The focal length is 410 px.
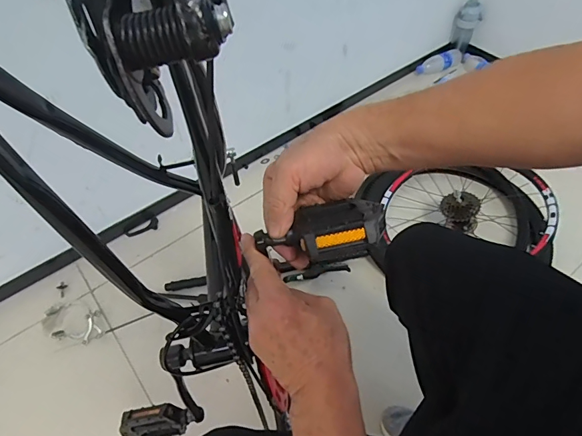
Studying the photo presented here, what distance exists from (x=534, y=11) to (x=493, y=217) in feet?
3.292

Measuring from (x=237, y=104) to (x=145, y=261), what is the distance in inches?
22.90

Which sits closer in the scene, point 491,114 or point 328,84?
point 491,114

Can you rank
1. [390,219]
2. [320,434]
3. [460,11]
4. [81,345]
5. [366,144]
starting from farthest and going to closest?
1. [460,11]
2. [390,219]
3. [81,345]
4. [366,144]
5. [320,434]

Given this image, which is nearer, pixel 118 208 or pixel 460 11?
pixel 118 208

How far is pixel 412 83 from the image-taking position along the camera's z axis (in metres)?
1.730

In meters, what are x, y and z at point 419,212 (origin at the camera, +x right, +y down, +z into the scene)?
(0.386, -0.017, 1.222)

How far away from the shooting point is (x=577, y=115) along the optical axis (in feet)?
0.928

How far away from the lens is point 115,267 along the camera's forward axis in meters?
0.355

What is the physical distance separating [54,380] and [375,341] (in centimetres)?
78.7

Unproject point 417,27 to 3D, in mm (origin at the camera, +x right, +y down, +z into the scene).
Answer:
(488, -737, 1569)

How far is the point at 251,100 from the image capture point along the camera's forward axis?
1.348 meters

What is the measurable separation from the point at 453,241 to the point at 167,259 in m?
0.806

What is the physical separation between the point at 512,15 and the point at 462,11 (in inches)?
7.72

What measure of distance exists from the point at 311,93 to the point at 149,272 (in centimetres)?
81.3

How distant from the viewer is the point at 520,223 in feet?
3.607

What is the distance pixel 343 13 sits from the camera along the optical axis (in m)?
1.321

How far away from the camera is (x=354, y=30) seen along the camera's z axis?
1.394 m

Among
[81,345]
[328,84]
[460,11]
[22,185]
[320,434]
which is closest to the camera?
[22,185]

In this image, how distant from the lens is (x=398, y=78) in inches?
65.92

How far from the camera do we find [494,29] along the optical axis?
5.542ft

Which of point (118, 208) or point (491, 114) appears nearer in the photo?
point (491, 114)

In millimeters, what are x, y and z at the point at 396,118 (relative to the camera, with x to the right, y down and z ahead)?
(92, -87, 356)
